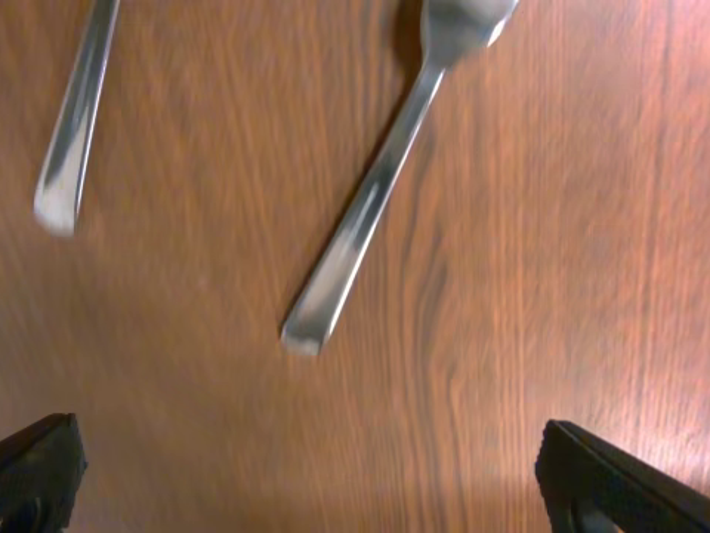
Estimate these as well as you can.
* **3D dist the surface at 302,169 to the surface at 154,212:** 6 centimetres
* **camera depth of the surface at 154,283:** 20 centimetres
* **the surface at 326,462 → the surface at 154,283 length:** 11 centimetres
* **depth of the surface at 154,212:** 19 centimetres
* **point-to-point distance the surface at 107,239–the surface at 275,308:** 8 centimetres
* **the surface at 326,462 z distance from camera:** 23 centimetres
